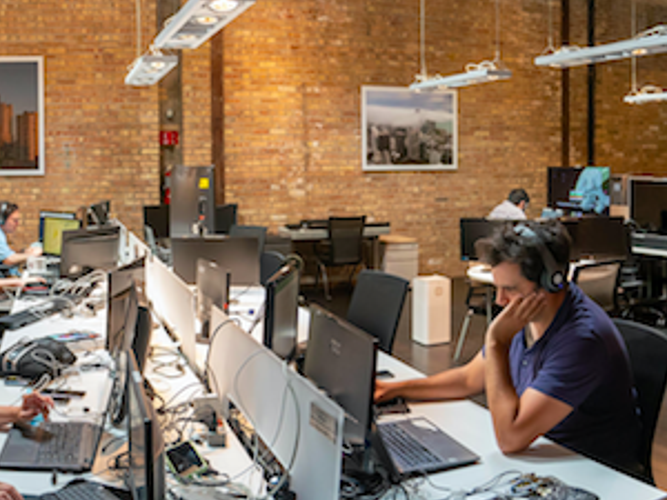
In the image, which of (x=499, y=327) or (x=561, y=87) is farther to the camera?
(x=561, y=87)

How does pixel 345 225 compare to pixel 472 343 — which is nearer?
pixel 472 343

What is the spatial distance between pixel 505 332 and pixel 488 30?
925 cm

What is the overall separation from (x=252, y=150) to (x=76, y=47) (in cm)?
255

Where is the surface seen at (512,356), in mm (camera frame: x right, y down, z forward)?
(584, 361, 3140)

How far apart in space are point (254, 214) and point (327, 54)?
230cm

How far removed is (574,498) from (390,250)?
24.2ft

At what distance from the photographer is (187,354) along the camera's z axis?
3666 mm

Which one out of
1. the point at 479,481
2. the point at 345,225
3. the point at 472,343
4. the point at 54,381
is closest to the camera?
the point at 479,481

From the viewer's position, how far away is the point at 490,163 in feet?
38.4

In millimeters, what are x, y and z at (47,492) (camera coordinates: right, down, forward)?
(-867, 717, 2286)

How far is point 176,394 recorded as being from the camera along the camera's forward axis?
3.29 metres

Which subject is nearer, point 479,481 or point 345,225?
point 479,481

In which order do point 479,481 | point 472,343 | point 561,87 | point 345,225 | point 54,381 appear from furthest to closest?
1. point 561,87
2. point 345,225
3. point 472,343
4. point 54,381
5. point 479,481

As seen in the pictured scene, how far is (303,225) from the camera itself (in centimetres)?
1005

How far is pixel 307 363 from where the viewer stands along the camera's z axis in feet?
8.85

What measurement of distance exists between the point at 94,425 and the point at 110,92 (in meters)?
7.01

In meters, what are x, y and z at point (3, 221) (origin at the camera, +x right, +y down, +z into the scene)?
(-2.88, -0.24, 6.31)

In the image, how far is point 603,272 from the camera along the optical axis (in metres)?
6.29

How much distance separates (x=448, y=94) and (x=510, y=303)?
8.44 metres

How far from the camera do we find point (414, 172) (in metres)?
11.1

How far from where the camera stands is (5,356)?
11.7 ft

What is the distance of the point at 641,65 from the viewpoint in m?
13.5
